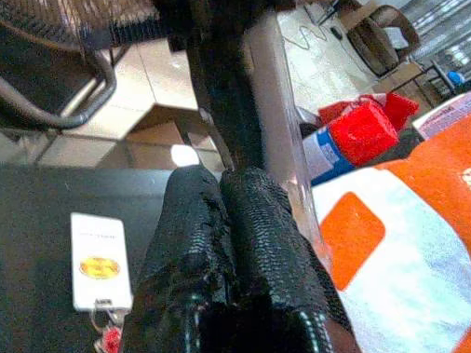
(1) If you measured the white tag at column 100, row 260 with a tape, what would you get along its longest side? Reply in plain English.
Solution: The object referred to as the white tag at column 100, row 260 is roughly 7.9cm long.
(2) how wide is the white tag at column 100, row 260, more than 3cm? True or false?
Solution: True.
